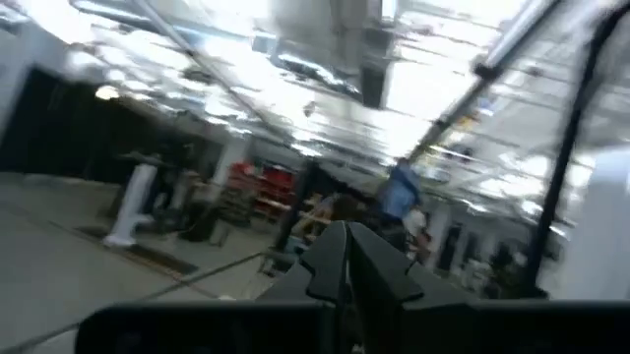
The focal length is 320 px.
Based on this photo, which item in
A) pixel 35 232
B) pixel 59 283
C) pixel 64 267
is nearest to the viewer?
pixel 59 283

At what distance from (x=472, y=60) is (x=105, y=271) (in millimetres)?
3653

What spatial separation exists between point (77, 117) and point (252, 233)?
2.827 metres

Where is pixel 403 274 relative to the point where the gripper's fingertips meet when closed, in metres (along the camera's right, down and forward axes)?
(0.008, 0.001, -0.041)

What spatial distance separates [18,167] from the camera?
152.57 inches

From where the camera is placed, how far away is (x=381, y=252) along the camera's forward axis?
0.081 metres

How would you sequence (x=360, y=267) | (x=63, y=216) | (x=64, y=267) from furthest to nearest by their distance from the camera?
(x=63, y=216) > (x=64, y=267) > (x=360, y=267)

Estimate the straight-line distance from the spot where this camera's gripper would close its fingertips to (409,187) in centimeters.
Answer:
67.1

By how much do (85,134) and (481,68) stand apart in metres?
4.773

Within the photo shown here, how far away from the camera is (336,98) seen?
4072 millimetres

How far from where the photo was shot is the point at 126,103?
4.327 m

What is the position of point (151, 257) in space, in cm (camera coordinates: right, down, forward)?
(-163.2, 75.2, 310.3)

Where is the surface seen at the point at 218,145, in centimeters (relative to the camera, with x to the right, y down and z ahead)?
(-147.2, -52.3, 470.6)

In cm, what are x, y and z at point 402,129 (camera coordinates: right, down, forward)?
(121.7, -73.8, 459.7)

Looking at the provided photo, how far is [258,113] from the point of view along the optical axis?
15.822ft

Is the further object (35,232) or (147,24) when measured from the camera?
(147,24)

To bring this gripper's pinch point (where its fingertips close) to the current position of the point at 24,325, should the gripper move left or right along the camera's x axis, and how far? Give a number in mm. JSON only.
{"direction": "left", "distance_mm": 1611}

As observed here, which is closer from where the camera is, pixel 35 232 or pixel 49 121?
pixel 35 232

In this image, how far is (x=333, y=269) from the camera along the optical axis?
0.071m

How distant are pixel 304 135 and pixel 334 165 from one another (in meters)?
0.654

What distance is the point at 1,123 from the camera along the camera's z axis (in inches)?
141.02

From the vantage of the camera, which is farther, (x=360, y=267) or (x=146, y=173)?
(x=146, y=173)

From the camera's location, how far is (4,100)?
3551 mm

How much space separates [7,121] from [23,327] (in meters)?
3.190

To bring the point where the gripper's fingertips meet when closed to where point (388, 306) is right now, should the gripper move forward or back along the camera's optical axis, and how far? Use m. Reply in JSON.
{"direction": "back", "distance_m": 0.046}

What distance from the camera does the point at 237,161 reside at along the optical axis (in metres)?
4.787

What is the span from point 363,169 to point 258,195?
65.08 inches
